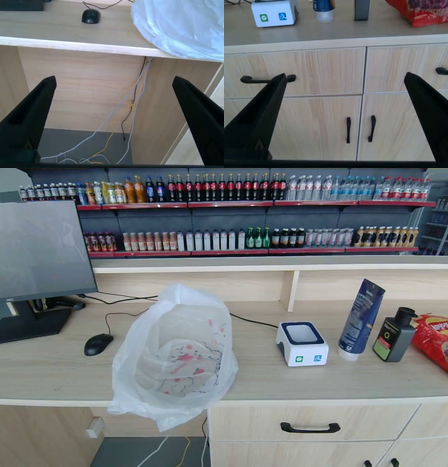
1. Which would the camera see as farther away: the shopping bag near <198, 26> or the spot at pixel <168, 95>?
The spot at pixel <168, 95>
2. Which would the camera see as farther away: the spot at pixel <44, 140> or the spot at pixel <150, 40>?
The spot at pixel <44, 140>
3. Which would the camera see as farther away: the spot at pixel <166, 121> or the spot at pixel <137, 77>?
The spot at pixel <137, 77>
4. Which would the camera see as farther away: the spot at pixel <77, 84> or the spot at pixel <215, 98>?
The spot at pixel <77, 84>
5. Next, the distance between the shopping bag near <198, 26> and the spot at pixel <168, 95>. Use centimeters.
38.0 cm
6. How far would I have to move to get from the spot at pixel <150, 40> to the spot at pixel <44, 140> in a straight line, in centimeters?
106.9 cm
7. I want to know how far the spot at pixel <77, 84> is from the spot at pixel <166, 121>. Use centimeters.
53.7 cm
